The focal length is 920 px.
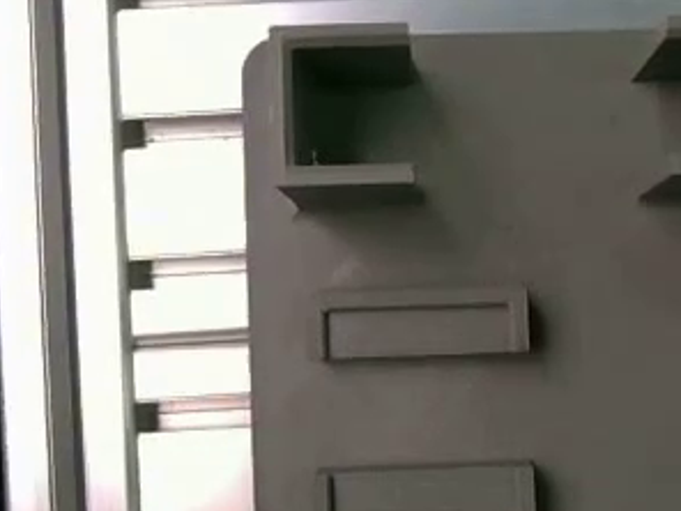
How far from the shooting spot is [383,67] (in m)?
0.23

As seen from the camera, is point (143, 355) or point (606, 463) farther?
point (143, 355)

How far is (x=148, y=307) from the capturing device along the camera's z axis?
26.4 cm

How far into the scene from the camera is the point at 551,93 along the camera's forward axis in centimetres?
24.8

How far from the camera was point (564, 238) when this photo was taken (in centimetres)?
24.5

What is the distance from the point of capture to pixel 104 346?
26.5cm

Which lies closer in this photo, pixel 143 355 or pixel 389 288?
pixel 389 288

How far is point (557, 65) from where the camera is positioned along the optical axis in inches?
9.78

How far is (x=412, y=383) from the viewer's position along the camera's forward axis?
247 millimetres

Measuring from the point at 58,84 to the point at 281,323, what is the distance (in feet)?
0.31

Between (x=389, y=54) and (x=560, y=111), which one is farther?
(x=560, y=111)

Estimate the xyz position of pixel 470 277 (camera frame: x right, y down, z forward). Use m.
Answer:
(0.036, 0.006, 0.247)

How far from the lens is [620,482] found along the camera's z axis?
23.9 cm

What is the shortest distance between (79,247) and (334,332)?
0.260 ft

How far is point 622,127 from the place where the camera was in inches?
9.65

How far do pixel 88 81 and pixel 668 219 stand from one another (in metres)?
0.17

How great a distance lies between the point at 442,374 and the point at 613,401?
0.05 metres

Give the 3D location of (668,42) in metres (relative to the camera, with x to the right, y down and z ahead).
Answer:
(0.079, -0.051, 0.213)

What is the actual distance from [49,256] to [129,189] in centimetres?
2.9

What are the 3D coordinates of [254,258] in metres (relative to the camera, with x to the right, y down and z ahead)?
(-0.023, 0.001, 0.255)
